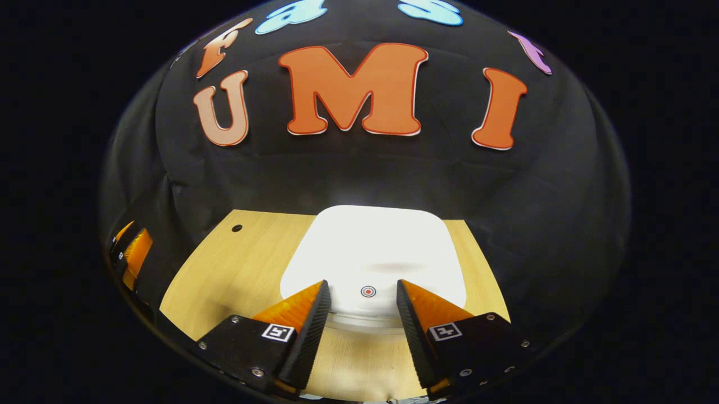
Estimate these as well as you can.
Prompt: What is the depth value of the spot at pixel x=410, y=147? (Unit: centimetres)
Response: About 43.9 cm.

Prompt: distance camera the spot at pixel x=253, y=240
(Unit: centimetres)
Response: About 58.1 cm.

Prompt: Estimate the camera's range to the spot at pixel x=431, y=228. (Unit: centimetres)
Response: About 24.8 cm.

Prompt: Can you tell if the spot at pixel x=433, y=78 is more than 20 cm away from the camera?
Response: Yes.

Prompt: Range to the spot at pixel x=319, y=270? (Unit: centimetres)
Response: About 18.3 cm.

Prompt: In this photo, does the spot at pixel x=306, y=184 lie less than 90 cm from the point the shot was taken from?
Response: Yes.

